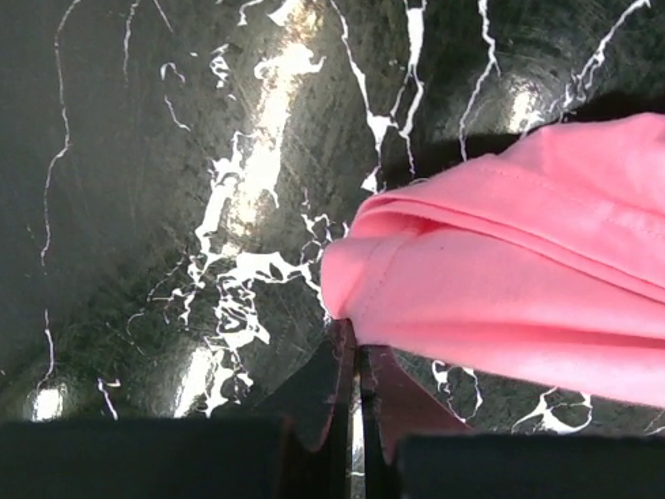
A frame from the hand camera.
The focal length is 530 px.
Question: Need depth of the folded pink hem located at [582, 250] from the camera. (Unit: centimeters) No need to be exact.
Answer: 16

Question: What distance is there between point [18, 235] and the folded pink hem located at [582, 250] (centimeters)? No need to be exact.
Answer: 21

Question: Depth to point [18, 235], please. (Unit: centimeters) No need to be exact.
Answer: 22

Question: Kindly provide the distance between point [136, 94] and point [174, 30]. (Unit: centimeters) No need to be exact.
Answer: 3

